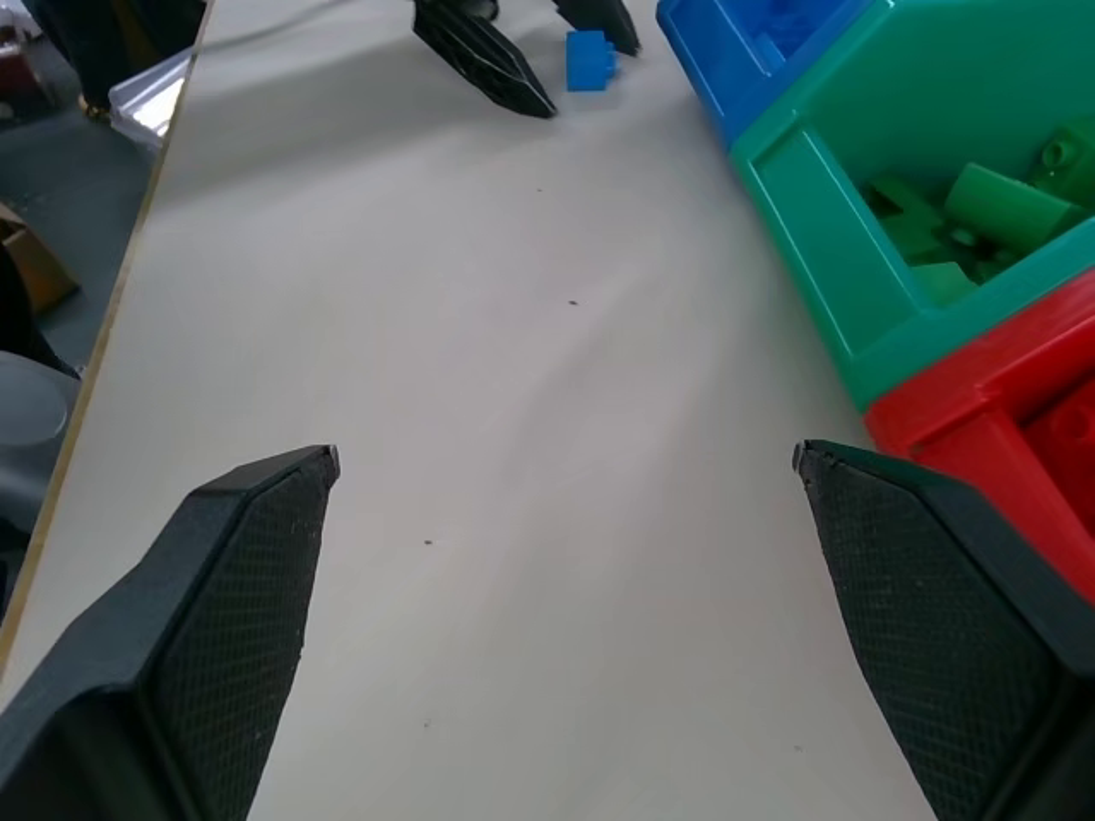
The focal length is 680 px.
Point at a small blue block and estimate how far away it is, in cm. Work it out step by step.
Position in the image: (591, 55)
Opposite edges: (567, 61), (615, 61)
Size in pixels = 615 - 567 = 48 px
Real size: about 2.4 cm
Depth = focal length * real size / size in pixels = 680 * 2.4 / 48 = 34.0 cm
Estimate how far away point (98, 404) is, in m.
0.219
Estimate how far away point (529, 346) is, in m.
0.232
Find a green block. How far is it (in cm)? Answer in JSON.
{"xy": [998, 206], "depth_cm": 20.2}
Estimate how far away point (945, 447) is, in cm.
15.3
